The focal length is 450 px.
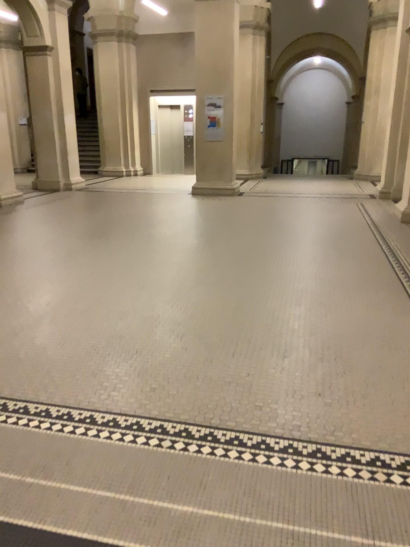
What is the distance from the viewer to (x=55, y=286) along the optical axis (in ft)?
13.6

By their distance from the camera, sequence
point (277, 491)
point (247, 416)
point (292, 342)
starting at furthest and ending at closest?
point (292, 342) > point (247, 416) > point (277, 491)

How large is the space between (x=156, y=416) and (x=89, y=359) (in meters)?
0.78

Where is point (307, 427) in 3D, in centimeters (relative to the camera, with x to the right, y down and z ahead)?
(51, 78, 220)

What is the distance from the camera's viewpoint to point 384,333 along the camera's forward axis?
3.23 metres

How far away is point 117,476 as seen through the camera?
6.20 feet

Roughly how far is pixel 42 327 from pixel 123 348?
0.74 m

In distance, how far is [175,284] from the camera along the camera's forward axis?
4.22 meters

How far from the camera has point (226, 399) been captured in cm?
243

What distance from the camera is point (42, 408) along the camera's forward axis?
7.77ft

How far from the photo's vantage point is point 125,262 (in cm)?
486

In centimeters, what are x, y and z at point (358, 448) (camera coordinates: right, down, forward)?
(70, 82, 205)

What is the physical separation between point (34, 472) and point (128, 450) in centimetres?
40

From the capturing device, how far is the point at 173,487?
1.83 metres

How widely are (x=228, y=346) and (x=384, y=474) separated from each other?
133 centimetres

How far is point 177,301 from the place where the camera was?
381cm

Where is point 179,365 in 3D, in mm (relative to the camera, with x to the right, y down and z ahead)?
(-153, 603, 2783)

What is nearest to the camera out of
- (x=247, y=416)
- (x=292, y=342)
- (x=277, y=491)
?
(x=277, y=491)

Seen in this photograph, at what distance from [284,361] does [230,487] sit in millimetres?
1125

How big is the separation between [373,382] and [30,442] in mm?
1861

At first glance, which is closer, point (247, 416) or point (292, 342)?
point (247, 416)
